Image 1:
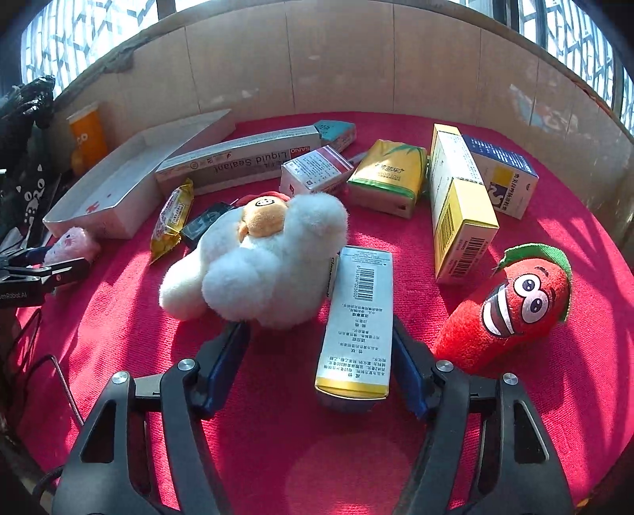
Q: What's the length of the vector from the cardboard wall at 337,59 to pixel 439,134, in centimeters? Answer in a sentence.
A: In the real scene, the cardboard wall at 337,59 and pixel 439,134 are separated by 33cm, point to point.
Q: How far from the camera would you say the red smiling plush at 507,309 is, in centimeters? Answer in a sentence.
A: Along the camera's viewing axis, the red smiling plush at 507,309 is 8cm out.
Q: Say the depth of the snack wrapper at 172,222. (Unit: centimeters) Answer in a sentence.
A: The depth of the snack wrapper at 172,222 is 17cm.
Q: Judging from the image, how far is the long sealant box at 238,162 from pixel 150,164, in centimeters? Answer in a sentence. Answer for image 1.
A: A string stretched from the long sealant box at 238,162 to pixel 150,164 would measure 24cm.
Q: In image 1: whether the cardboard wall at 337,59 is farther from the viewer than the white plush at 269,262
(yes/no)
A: Yes.
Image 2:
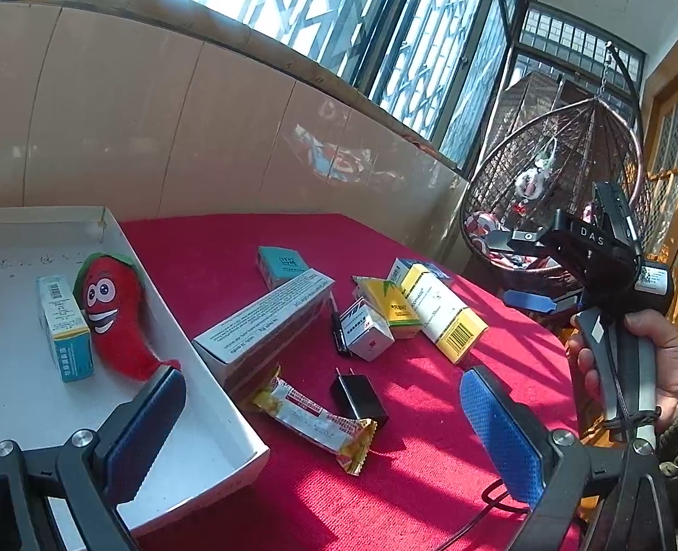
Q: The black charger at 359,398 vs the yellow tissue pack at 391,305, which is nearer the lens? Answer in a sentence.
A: Depth-wise, of the black charger at 359,398 and the yellow tissue pack at 391,305, the nearer is the black charger.
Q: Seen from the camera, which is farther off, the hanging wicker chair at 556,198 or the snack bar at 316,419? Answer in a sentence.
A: From the camera's viewpoint, the farther of the hanging wicker chair at 556,198 and the snack bar at 316,419 is the hanging wicker chair.
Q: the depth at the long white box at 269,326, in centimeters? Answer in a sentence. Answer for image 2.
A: The scene depth at the long white box at 269,326 is 22cm.
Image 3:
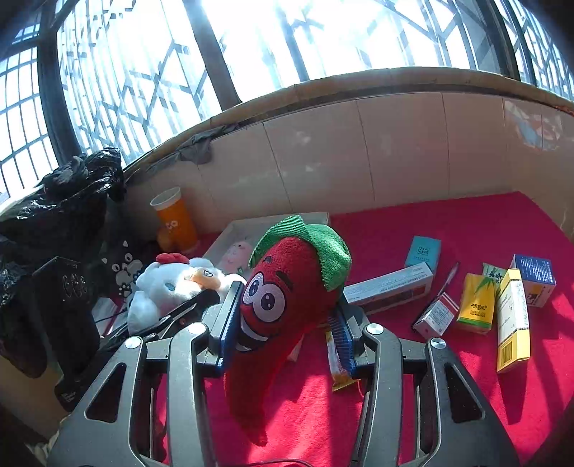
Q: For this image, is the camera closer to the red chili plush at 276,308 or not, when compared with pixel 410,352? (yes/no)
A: No.
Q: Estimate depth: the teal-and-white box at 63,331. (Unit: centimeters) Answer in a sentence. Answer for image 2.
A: Along the camera's viewing axis, the teal-and-white box at 63,331 is 13cm out.
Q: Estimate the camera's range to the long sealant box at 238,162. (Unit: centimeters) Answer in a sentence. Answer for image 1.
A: From where the picture was taken, the long sealant box at 238,162 is about 22cm away.
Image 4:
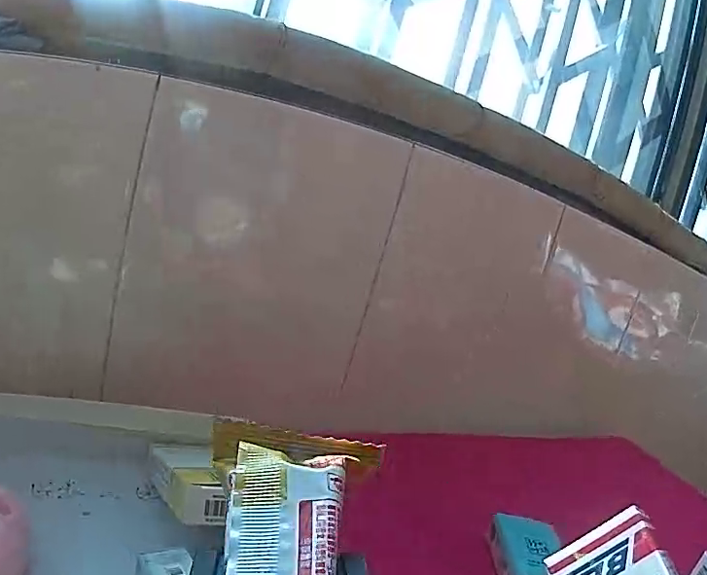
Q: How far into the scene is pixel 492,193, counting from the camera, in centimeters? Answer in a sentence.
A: The range from the camera to pixel 492,193 is 51cm.
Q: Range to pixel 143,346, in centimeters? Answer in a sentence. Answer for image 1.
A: The camera is separated from pixel 143,346 by 12cm.
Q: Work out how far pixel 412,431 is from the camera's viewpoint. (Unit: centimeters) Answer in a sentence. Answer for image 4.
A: From where the picture was taken, pixel 412,431 is about 55cm away.
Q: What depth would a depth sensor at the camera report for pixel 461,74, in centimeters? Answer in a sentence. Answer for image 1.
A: Pixel 461,74 sits 32cm from the camera.
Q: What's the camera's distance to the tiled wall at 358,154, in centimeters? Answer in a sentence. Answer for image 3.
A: Seen from the camera, the tiled wall at 358,154 lies at a depth of 42cm.
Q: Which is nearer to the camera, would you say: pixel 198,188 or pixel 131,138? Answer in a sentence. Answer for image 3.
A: Comparing pixel 198,188 and pixel 131,138, the smaller distance from the camera belongs to pixel 198,188.
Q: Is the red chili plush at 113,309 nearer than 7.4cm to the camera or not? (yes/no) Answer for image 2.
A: No.
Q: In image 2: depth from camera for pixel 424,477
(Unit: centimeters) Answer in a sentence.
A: Pixel 424,477 has a depth from the camera of 20cm.
